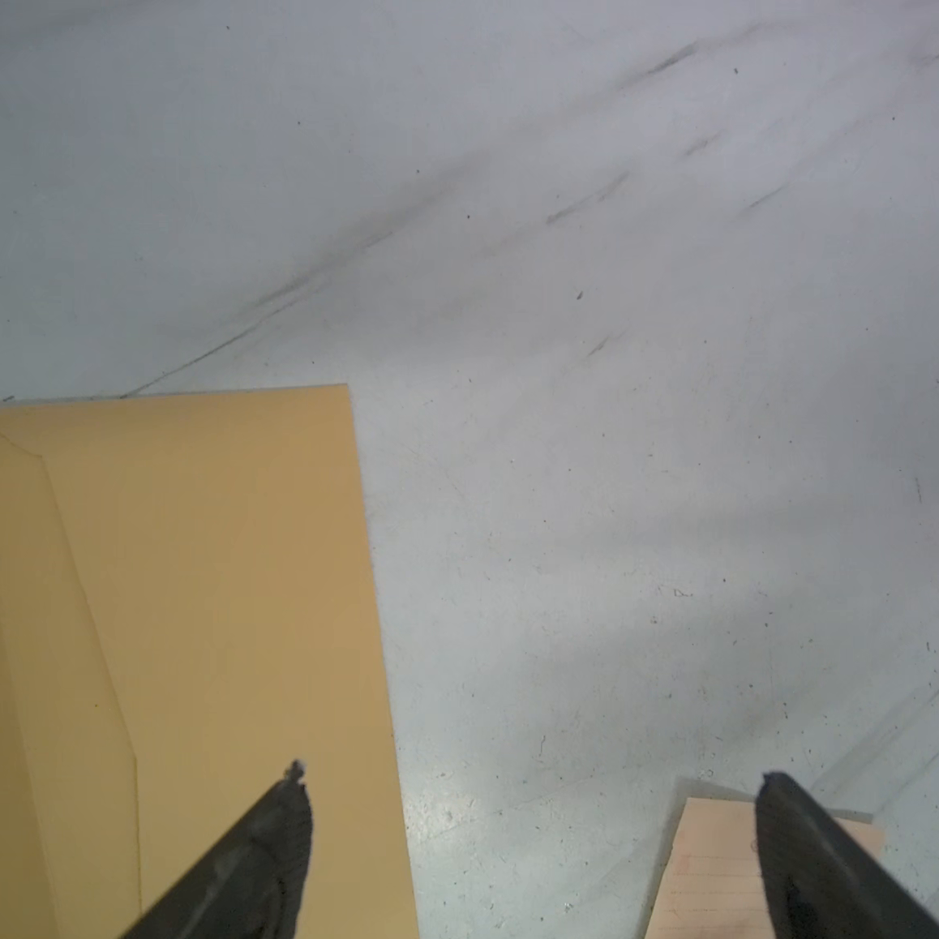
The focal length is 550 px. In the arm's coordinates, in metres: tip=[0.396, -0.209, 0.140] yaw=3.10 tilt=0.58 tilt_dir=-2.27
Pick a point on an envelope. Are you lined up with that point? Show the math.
Envelope: at (113, 636)
Going straight down, the gripper lands at: (384, 621)
Error right in the picture ~ -0.086 m
Error up in the picture ~ 0.002 m
Picture right, in the arm's axes = (cos(yaw), sin(yaw)) = (cos(3.10), sin(3.10)) = (-0.999, 0.042)
Picture up, in the arm's axes = (-sin(yaw), cos(yaw)) = (-0.042, -0.999)
Move = error right * picture right + error up * picture up = -0.086 * (-0.999, 0.042) + 0.002 * (-0.042, -0.999) = (0.086, -0.006) m
New position = tip + move = (0.396, -0.209) + (0.086, -0.006) = (0.482, -0.215) m
Distance to move = sqrt(0.086**2 + (-0.006)**2) = 0.086 m
Lined up (within 0.02 m)? 0.086 >= 0.02, so no
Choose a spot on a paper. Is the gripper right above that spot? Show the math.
Paper: at (709, 927)
Going straight down, the gripper lands at: (384, 621)
Error right in the picture ~ 0.159 m
Error up in the picture ~ -0.159 m
Picture right, in the arm's axes = (cos(yaw), sin(yaw)) = (cos(3.10), sin(3.10)) = (-0.999, 0.042)
Picture up, in the arm's axes = (-sin(yaw), cos(yaw)) = (-0.042, -0.999)
Move = error right * picture right + error up * picture up = 0.159 * (-0.999, 0.042) + (-0.159) * (-0.042, -0.999) = (-0.152, 0.166) m
New position = tip + move = (0.396, -0.209) + (-0.152, 0.166) = (0.244, -0.043) m
Distance to move = sqrt((-0.152)**2 + 0.166**2) = 0.225 m
Lined up (within 0.02 m)? 0.225 >= 0.02, so no
